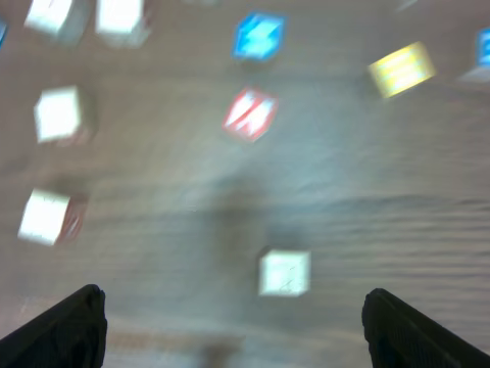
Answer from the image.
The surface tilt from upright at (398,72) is 84 degrees.
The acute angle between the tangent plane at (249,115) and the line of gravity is 87 degrees.
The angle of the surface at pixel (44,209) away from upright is 86 degrees.
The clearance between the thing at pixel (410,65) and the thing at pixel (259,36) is 7.5 cm.
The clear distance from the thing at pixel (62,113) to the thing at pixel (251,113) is 10.9 cm.
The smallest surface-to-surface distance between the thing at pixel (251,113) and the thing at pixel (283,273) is 8.5 cm.
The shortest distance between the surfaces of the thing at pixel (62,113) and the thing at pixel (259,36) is 12.4 cm.
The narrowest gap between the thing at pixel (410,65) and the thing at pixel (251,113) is 7.9 cm.
